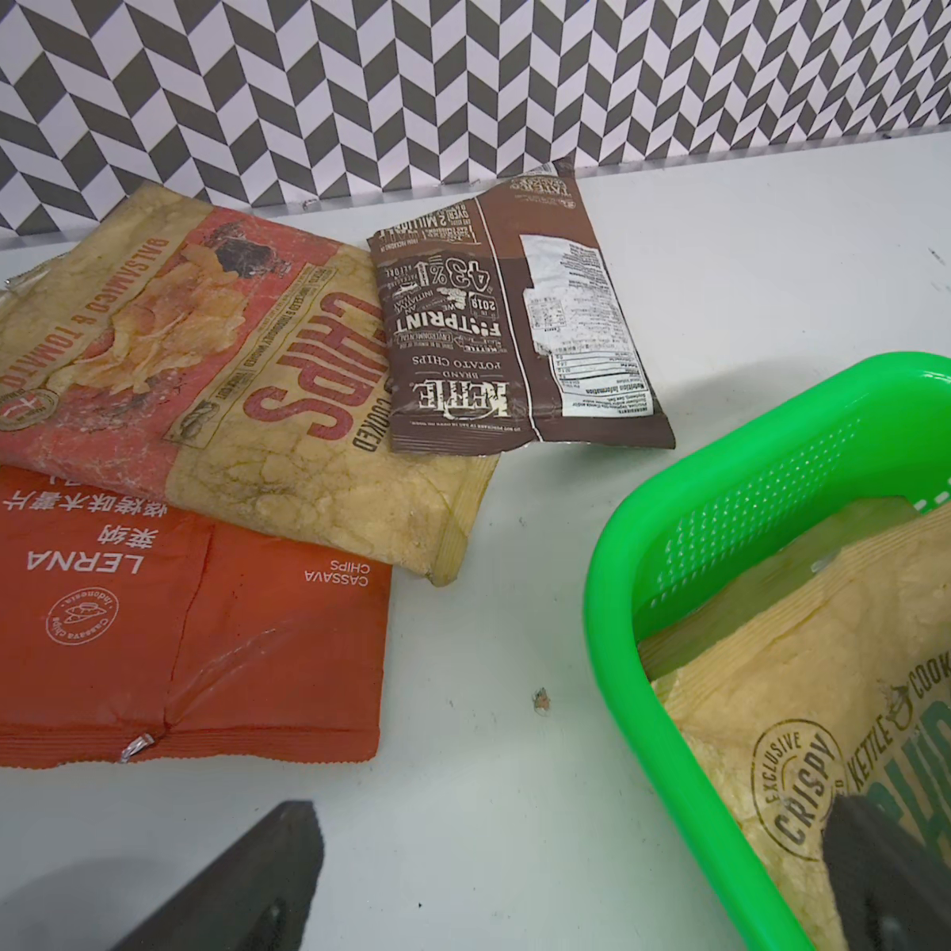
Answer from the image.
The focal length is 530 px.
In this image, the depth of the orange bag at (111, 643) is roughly 22.7 centimetres.
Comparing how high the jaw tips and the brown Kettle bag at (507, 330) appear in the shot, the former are lower.
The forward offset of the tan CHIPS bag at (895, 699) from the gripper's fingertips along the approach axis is 10.5 centimetres.
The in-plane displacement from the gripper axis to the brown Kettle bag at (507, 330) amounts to 2.0 centimetres left and 2.9 centimetres up.
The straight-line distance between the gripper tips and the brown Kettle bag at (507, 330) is 27.3 centimetres.
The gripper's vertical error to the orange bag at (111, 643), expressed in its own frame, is 6.5 centimetres down.
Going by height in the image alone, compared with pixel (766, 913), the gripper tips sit higher.
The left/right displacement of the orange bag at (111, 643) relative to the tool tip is 18.4 centimetres left.
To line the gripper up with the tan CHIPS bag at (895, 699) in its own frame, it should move 14.9 centimetres right and 8.3 centimetres down.
